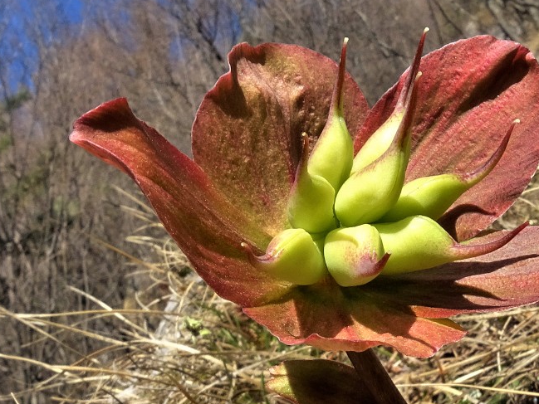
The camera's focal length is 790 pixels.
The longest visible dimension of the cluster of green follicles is 0.03 metres.
